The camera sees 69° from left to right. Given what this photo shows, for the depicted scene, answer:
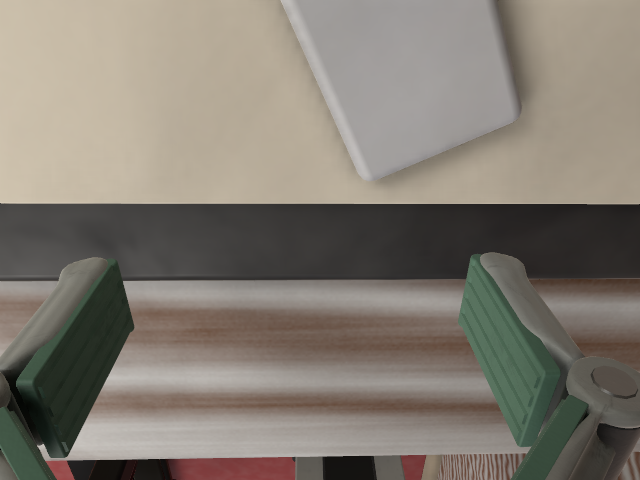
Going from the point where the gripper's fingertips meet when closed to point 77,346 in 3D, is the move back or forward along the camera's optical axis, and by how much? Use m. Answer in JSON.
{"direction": "back", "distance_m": 0.030}

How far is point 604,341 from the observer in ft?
0.678

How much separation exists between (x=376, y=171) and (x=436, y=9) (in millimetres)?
45

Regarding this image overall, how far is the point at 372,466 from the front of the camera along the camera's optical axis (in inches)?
45.30

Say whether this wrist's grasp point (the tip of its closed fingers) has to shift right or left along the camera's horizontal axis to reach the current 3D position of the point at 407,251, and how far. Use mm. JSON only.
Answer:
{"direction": "right", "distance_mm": 37}

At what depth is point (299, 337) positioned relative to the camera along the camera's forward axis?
0.658ft

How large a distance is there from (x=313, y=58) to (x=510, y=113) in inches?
2.23

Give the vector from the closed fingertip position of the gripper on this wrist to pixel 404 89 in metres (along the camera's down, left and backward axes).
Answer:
(-0.055, -0.029, 0.009)

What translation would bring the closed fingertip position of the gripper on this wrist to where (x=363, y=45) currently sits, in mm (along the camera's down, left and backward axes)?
(-64, -18, 15)

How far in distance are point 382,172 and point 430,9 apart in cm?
4.4

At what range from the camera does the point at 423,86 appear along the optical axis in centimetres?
12.6

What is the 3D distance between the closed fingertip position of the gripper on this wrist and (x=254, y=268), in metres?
0.036

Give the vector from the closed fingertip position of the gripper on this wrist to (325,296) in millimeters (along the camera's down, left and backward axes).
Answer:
(9, -9, -54)

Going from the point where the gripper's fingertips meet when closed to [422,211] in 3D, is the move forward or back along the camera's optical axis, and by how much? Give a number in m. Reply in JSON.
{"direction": "forward", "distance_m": 0.022}

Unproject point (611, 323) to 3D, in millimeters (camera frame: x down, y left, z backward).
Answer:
(36, -125, -201)

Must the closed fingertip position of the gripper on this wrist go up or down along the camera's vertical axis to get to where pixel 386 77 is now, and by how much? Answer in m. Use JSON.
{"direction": "up", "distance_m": 0.057}

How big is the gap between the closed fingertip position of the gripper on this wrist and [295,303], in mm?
57

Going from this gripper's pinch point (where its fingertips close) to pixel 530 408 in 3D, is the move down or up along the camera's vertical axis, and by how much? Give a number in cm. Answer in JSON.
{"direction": "down", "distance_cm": 2.1}

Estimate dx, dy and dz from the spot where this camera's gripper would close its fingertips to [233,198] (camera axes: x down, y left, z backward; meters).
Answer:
(-0.028, 0.021, -0.014)

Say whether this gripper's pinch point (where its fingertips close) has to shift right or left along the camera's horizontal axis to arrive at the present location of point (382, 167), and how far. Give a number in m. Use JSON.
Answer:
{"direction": "right", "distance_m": 0.025}
